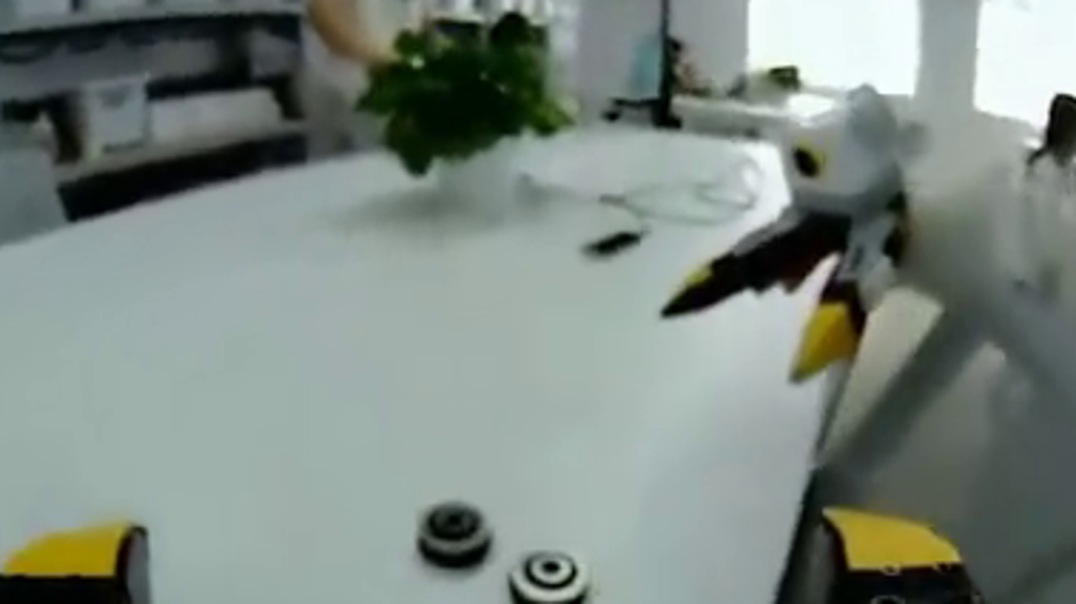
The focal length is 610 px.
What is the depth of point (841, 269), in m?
0.317
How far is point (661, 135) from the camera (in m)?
1.939
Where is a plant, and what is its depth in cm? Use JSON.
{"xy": [454, 95], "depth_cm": 91.8}
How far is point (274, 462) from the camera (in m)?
0.398
